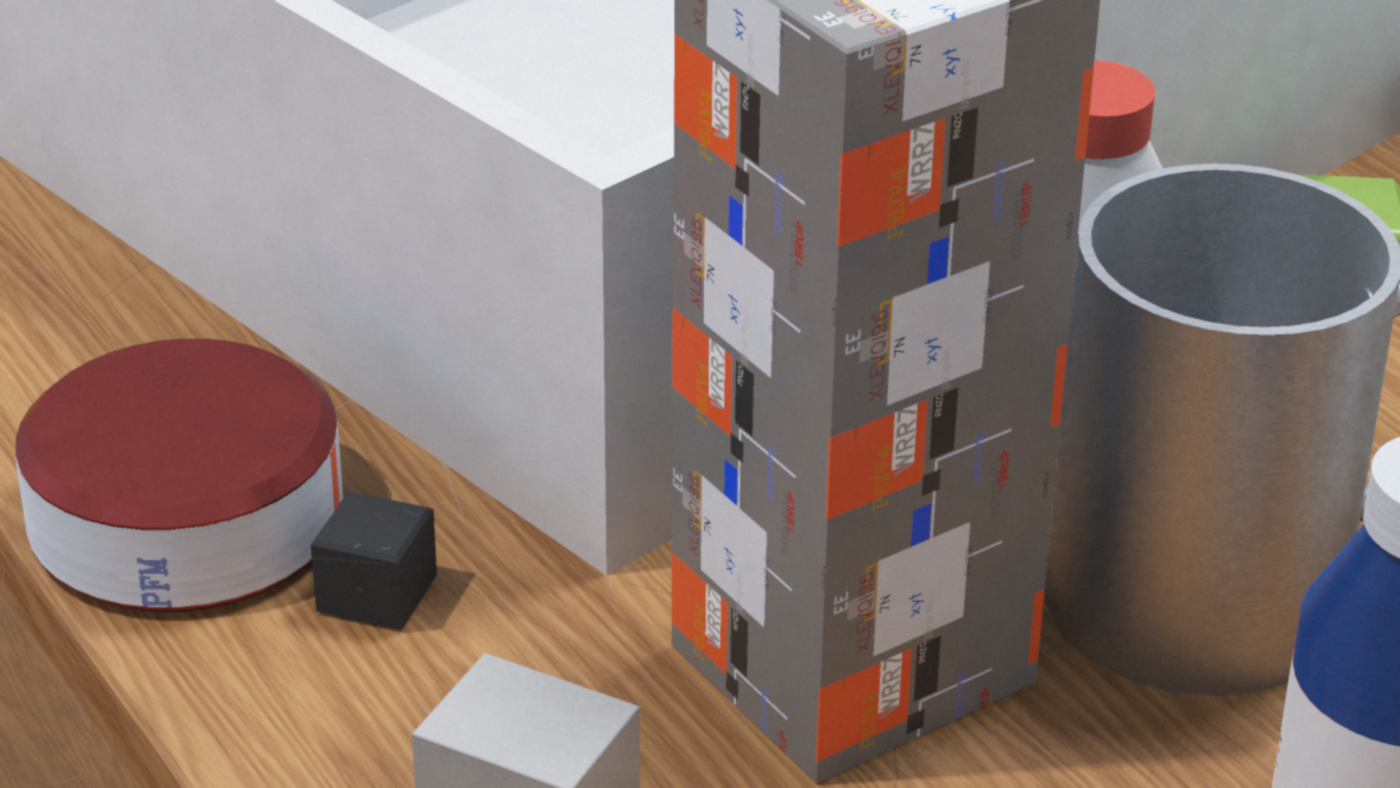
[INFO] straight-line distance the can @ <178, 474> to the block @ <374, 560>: 2.2 inches
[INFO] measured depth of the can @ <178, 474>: 30.7 inches
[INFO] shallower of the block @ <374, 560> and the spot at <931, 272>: the spot at <931, 272>
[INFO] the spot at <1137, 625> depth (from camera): 29.9 inches
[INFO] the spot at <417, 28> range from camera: 41.3 inches
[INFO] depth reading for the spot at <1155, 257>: 30.5 inches
